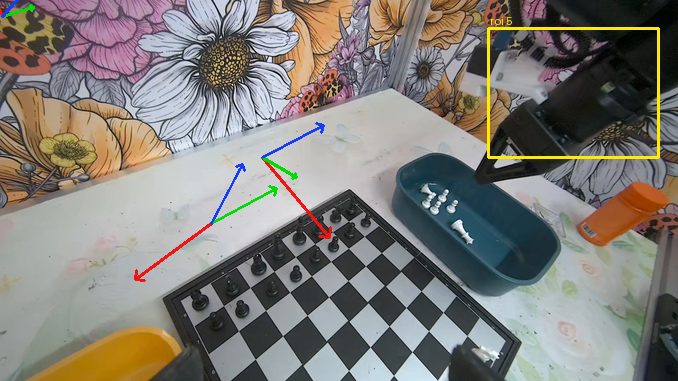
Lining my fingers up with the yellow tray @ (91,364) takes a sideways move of 0.212 m left.
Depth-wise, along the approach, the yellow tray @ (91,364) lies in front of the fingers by 0.092 m.
